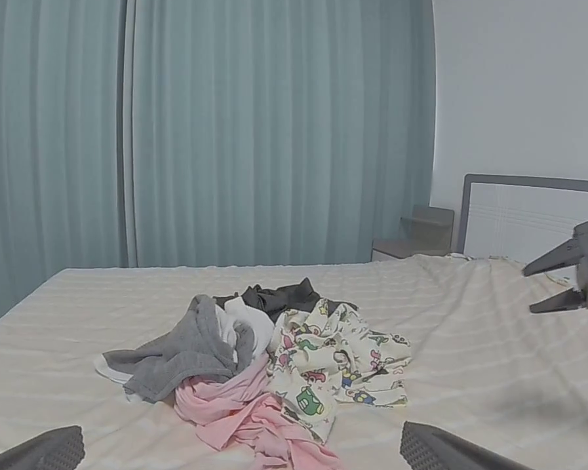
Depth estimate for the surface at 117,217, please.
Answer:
1.46 metres
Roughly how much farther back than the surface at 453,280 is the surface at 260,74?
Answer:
0.39 metres
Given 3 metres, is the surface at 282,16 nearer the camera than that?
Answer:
yep
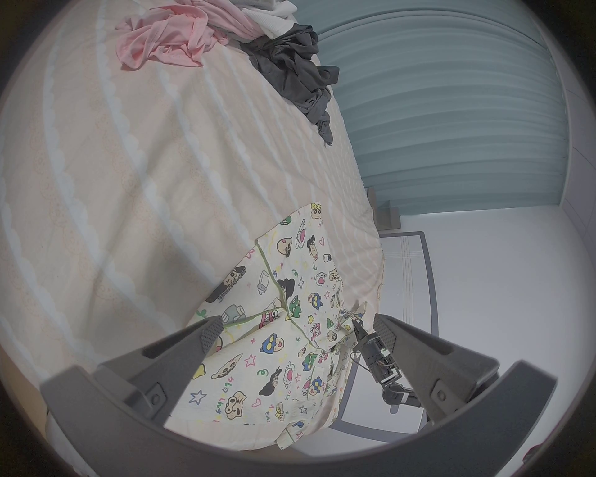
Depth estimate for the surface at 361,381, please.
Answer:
0.63 metres
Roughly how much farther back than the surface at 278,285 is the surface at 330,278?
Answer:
0.19 metres
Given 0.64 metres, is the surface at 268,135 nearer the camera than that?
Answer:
yep
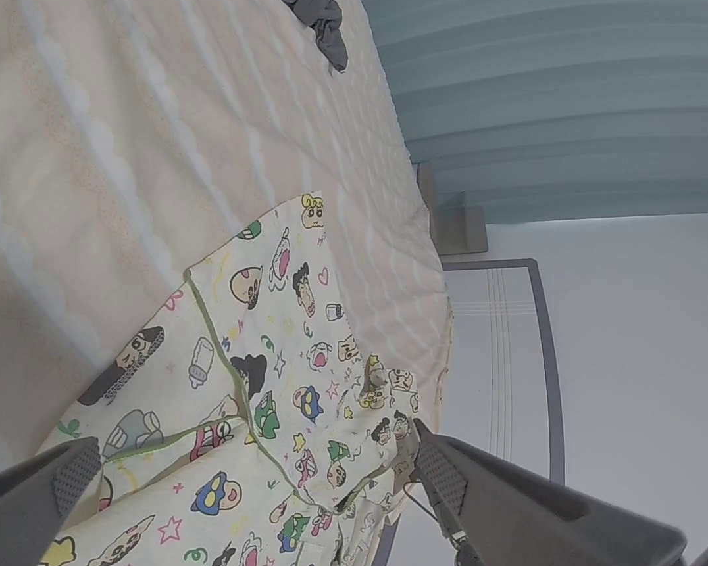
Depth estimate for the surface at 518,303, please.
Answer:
1.30 metres
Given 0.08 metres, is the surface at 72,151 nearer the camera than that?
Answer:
nope
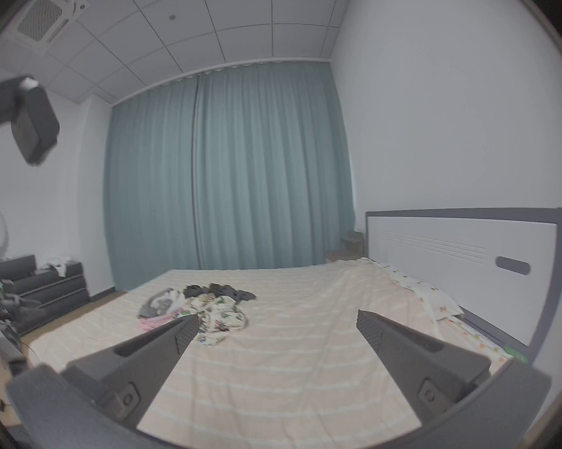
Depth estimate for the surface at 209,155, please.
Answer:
1.72 metres
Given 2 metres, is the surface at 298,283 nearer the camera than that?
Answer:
yep
